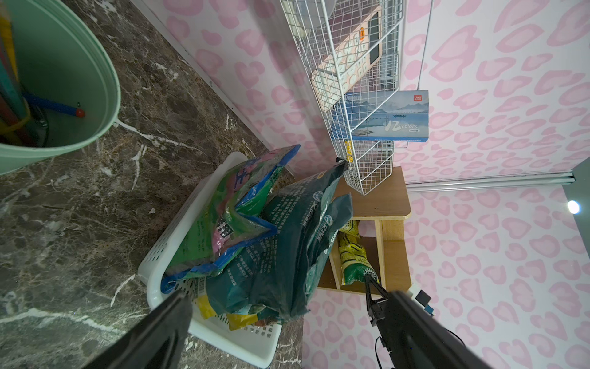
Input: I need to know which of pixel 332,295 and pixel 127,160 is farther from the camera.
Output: pixel 332,295
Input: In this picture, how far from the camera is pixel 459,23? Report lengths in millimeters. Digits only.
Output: 366
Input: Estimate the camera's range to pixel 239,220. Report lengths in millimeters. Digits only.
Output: 218
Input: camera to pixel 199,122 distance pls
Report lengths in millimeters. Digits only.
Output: 438
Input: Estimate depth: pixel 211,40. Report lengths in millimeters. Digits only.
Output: 418
